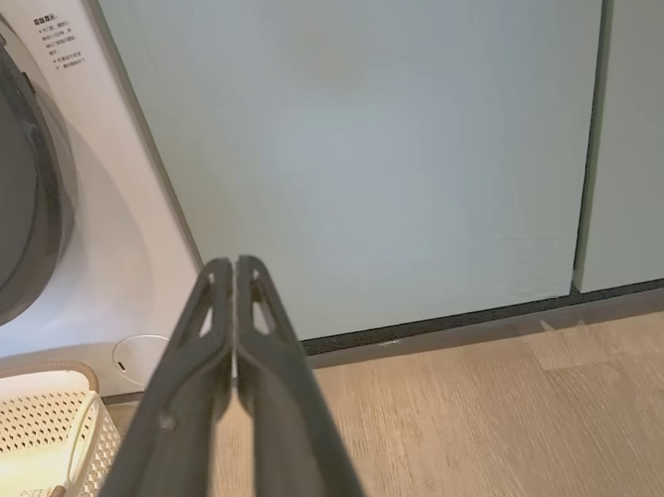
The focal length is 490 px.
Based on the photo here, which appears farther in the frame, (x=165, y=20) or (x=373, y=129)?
(x=373, y=129)

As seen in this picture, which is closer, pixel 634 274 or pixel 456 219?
pixel 456 219

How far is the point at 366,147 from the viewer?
479 millimetres

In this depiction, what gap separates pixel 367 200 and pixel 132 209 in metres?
0.246

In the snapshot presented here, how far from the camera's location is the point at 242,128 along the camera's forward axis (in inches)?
17.54

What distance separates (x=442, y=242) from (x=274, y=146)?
0.727ft

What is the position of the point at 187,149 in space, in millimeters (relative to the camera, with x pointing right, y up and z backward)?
(-140, 95, -449)

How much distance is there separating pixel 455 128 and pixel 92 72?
0.340 meters

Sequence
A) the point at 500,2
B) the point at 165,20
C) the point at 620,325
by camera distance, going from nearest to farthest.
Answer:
the point at 165,20 < the point at 500,2 < the point at 620,325

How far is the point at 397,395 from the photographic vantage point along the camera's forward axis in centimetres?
66.2

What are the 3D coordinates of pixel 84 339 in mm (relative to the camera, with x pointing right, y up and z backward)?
(-322, -122, -595)

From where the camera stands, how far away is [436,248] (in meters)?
0.571

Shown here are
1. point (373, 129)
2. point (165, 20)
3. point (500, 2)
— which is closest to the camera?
point (165, 20)

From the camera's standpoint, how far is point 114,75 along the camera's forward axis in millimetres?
395

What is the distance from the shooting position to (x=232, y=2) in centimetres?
37.5

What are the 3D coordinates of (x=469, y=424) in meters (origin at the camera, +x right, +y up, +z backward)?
(0.154, -0.205, -0.619)

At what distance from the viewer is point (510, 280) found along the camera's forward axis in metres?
0.618

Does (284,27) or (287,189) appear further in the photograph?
(287,189)

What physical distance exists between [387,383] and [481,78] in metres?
0.404

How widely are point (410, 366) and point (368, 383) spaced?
61 millimetres

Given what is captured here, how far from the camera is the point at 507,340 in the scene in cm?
71.2

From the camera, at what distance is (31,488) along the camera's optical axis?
601 millimetres

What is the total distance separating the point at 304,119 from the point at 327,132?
1.04 inches
